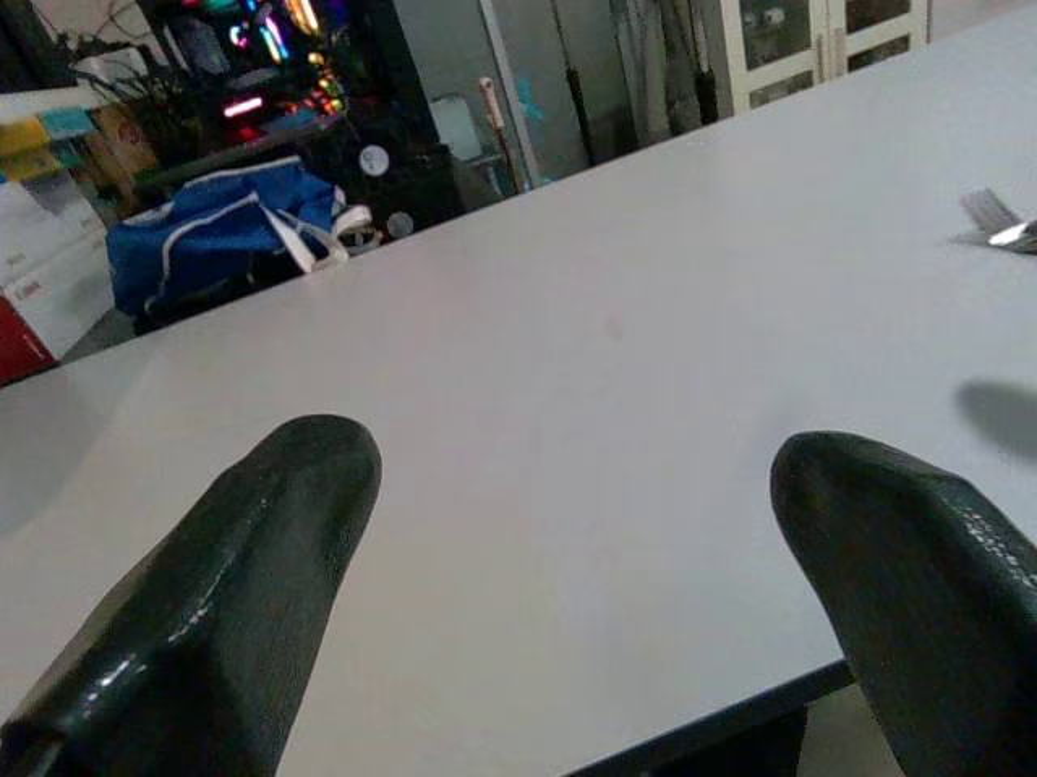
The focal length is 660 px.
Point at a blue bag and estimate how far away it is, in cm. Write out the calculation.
Location: (229, 219)
Edge pixels: (111, 262), (343, 201)
Size in the image = √((343 - 111)² + (262 - 201)²) = 240 px
Physical size ≈ 30.9 cm
Distance from the camera = focal length · physical size / size in the image = 660 · 30.9 / 240 = 85.0 cm
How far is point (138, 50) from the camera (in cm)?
113.8
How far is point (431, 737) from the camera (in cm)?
22.2
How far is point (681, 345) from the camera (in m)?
0.40
